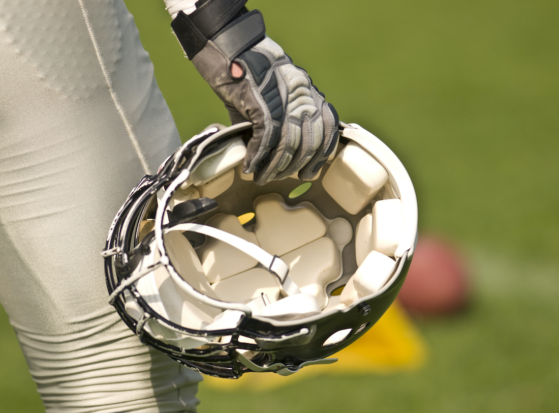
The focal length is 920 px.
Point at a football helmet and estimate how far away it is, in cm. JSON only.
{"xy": [260, 254], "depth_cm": 94.6}
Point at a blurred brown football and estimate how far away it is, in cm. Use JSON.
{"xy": [435, 278], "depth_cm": 193.0}
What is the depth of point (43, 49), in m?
0.955
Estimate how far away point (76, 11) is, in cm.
97.2
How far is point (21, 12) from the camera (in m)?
0.941
